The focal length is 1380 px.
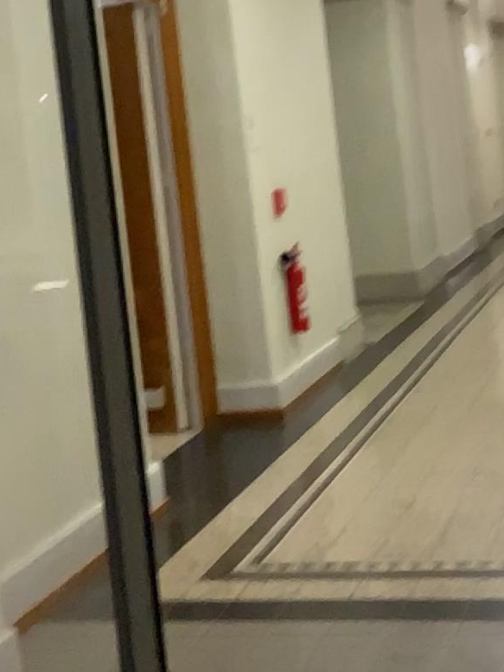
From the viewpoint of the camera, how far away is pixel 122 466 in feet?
10.9

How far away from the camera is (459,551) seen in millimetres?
4916

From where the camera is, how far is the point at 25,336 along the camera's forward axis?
482 centimetres

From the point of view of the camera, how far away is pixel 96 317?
328 cm

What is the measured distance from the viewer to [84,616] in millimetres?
4747

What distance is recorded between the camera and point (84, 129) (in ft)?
10.5

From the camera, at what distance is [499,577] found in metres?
4.67
